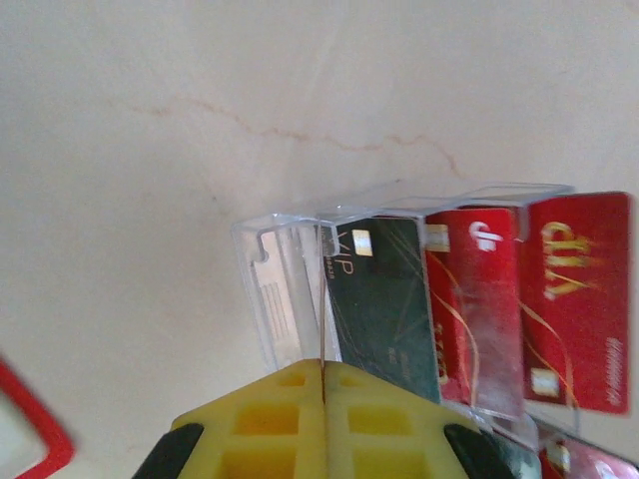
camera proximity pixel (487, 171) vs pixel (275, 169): pixel (275, 169)
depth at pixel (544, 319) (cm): 14.4
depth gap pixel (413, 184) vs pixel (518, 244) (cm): 8.6
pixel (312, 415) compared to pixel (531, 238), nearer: pixel (312, 415)
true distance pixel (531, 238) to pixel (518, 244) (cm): 0.5
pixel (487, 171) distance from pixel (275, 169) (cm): 13.7
